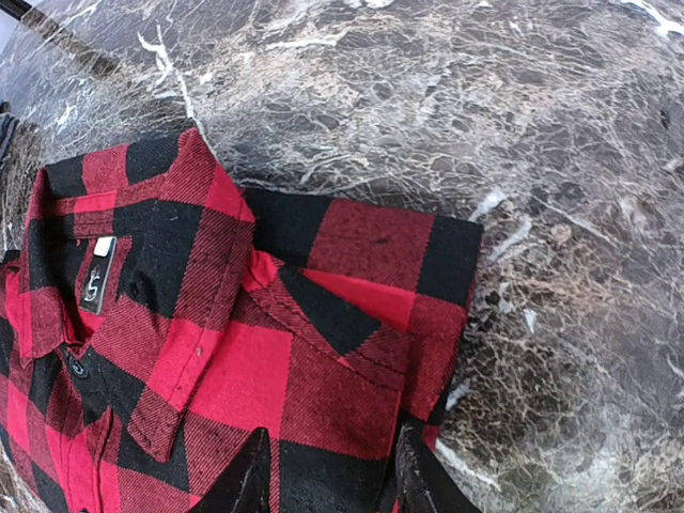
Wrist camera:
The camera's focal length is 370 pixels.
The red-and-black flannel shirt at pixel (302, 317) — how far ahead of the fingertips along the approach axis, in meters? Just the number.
0.036
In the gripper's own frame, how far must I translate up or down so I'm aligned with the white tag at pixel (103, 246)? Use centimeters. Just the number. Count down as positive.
-2.6
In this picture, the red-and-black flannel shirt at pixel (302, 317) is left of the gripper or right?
left
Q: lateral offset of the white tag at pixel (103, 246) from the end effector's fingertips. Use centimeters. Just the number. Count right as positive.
-11.1
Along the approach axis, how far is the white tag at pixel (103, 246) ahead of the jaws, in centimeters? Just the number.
7.7
